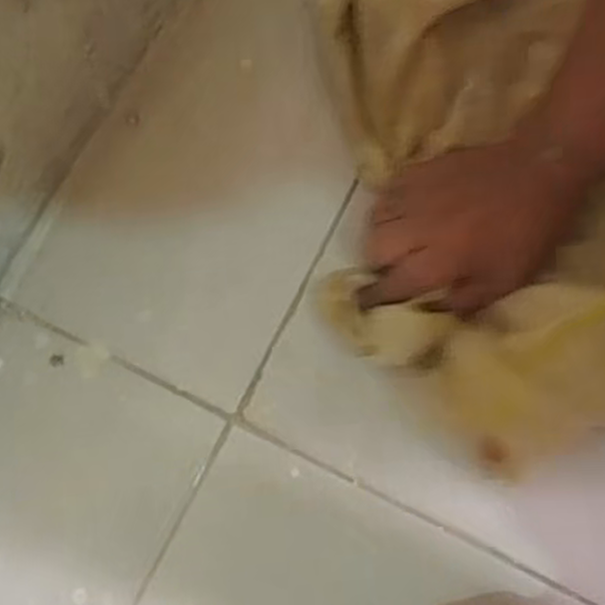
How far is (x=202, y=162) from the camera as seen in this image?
533mm

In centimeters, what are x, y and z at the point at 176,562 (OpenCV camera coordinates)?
(-7.5, 15.6, 48.1)

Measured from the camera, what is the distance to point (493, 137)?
0.495 m

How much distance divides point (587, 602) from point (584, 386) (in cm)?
13.4

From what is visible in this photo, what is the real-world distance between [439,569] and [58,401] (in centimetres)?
25.9

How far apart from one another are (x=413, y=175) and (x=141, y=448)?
9.51 inches

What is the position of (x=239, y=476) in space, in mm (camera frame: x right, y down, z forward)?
(-38, 108, 492)

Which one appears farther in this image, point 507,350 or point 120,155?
point 120,155

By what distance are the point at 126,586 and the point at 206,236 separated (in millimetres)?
221

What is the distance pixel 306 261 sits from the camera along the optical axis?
51.4 cm

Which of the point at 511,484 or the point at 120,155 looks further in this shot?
the point at 120,155

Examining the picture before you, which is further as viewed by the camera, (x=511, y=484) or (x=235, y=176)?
(x=235, y=176)

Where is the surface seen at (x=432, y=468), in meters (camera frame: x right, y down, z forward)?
(0.082, 0.103, 0.488)

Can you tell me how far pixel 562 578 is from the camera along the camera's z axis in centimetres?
47.3

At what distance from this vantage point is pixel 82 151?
533 millimetres

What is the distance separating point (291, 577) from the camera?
18.78 inches

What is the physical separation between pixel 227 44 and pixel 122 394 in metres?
0.256

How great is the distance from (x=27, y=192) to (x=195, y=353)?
150 millimetres

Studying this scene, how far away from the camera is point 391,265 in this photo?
475 millimetres

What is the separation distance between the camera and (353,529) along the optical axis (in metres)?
0.484

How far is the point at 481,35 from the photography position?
0.501 m
